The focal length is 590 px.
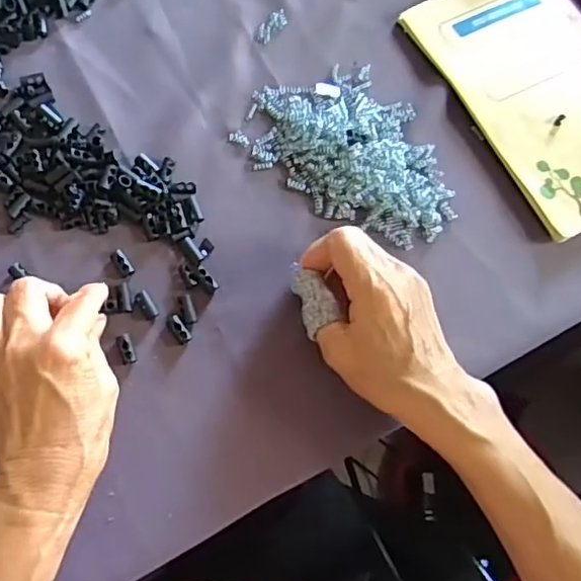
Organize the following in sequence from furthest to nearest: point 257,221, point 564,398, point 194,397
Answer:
point 564,398 → point 257,221 → point 194,397

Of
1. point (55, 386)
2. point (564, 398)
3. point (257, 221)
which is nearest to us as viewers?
point (55, 386)

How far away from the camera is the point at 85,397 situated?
0.986 ft

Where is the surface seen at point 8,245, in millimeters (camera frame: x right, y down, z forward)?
(-185, -29, 367)

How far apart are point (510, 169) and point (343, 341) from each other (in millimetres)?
198

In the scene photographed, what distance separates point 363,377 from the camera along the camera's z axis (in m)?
0.346

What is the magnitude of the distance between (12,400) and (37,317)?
0.046 metres

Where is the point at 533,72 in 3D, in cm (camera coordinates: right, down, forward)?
(18.2, -16.7, 45.8)

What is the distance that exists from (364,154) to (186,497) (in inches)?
9.79

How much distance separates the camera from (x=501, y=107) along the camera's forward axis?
451mm

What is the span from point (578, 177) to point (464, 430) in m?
0.217

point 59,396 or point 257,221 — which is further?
point 257,221

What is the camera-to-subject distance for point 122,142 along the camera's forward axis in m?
0.396

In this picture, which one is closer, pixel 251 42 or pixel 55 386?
pixel 55 386

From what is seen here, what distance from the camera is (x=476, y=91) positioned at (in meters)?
0.450

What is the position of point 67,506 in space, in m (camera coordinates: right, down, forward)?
(-0.108, 0.103, 0.289)

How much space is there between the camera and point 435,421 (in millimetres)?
345

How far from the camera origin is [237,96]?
0.422 meters

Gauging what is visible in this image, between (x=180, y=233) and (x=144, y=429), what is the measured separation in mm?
124

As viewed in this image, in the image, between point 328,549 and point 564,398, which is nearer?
point 328,549

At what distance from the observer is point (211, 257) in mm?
399

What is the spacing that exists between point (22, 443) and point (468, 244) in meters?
0.311

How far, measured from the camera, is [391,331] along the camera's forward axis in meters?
0.334
